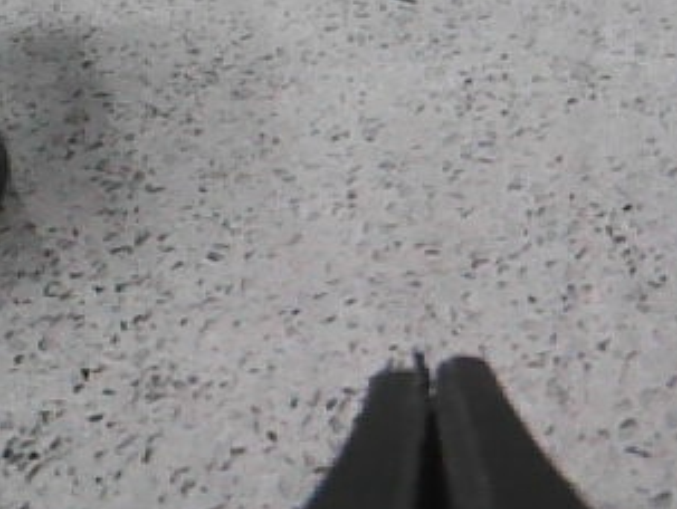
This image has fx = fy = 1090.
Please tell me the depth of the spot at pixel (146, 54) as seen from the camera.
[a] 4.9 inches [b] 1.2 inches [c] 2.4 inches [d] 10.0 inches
d
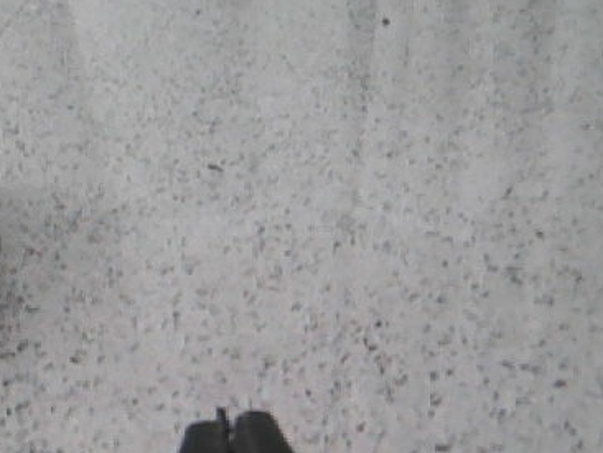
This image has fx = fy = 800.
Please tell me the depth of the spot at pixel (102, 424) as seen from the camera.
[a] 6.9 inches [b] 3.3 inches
a
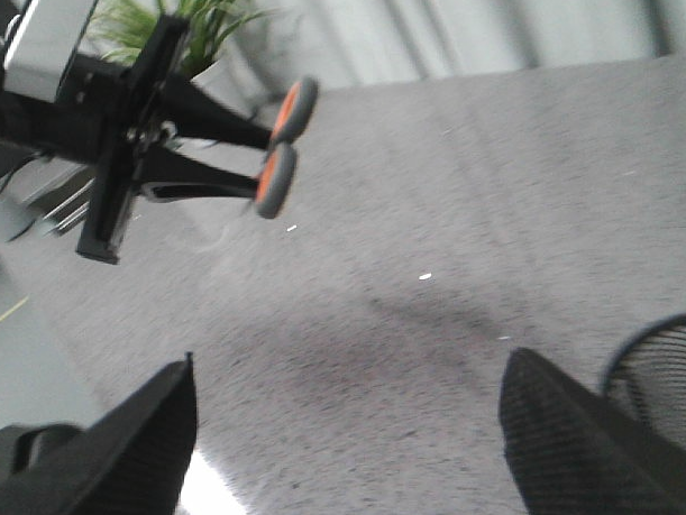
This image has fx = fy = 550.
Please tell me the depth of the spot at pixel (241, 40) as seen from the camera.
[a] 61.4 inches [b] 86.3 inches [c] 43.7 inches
c
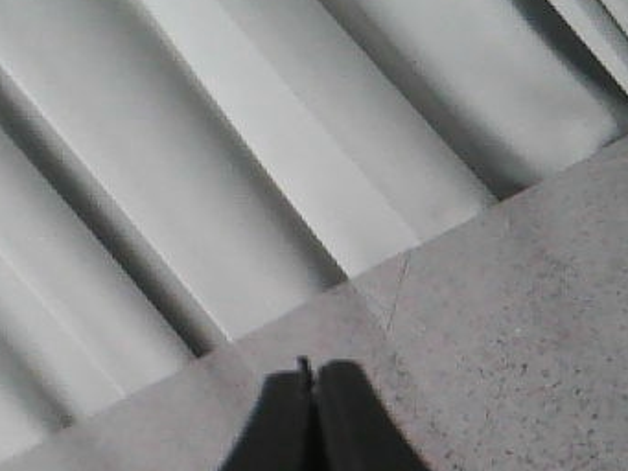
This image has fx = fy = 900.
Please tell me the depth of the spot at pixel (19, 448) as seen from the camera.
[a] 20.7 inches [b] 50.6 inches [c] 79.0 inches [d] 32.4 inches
d
